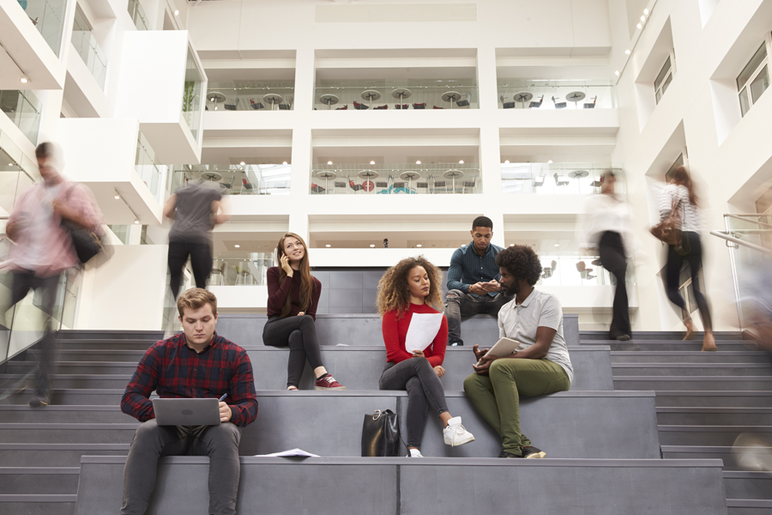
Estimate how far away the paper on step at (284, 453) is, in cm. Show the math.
Endpoints: (254, 455), (319, 456)
Actual size: about 28.5 cm
Size in the image = sqrt((319 - 254)^2 + (456 - 455)^2) = 65 px
Focal length: about 630 px
Depth = focal length * actual size / size in the image = 630 * 28.5 / 65 = 276.2 cm
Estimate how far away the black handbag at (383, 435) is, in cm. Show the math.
Endpoints: (378, 409), (378, 456)
Actual size: about 22.5 cm
Size in the image = 456 - 409 = 47 px
Depth = focal length * actual size / size in the image = 630 * 22.5 / 47 = 301.6 cm
